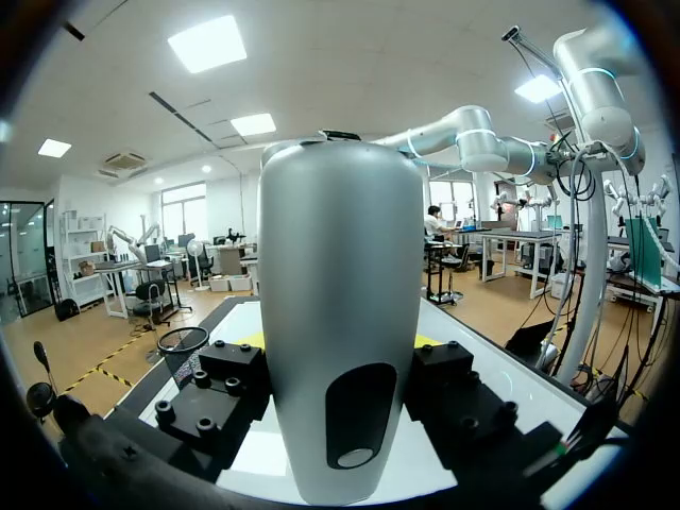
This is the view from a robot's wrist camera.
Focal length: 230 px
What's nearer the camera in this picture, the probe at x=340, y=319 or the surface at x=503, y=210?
Going with the probe at x=340, y=319.

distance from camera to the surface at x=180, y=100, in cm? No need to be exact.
Around 166 centimeters.

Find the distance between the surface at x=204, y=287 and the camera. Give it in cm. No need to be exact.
Close to 371 centimeters.

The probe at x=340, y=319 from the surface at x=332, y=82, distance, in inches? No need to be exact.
It comes to 108 inches.

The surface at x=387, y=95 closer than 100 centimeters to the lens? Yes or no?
no

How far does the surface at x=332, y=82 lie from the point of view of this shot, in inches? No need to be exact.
Roughly 81 inches from the viewpoint.

